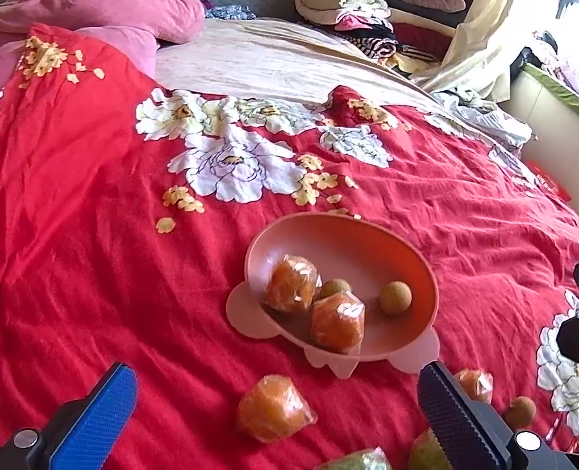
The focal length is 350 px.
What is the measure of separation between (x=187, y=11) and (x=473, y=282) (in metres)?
0.979

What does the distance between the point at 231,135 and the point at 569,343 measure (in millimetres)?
405

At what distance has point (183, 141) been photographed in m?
0.404

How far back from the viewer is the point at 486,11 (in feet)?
4.366

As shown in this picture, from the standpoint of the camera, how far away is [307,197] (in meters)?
0.350

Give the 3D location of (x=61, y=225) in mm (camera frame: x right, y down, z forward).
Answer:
(-209, -14, 274)

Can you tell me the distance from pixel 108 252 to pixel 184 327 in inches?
3.77

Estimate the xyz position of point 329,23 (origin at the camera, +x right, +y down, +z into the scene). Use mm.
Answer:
(209, -1067, 1519)

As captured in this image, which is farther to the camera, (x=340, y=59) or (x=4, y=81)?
(x=340, y=59)

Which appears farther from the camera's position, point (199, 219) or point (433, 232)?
point (433, 232)

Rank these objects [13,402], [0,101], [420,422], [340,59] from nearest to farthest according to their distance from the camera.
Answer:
[13,402], [420,422], [0,101], [340,59]

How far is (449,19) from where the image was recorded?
153.7 centimetres

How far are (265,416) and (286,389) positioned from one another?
0.066 feet

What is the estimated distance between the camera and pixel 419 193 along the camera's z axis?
40.3 centimetres

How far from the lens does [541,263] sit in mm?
364

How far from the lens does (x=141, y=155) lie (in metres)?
0.376

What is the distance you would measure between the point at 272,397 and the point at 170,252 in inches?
5.75

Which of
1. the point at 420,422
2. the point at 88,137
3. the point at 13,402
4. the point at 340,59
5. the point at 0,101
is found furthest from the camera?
the point at 340,59

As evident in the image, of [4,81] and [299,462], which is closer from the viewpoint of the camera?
[299,462]

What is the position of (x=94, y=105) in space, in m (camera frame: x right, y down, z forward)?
(-0.213, -0.149, 0.326)

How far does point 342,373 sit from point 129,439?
14.0cm

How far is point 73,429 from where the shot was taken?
0.064m

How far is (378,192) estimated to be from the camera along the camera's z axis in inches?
15.16
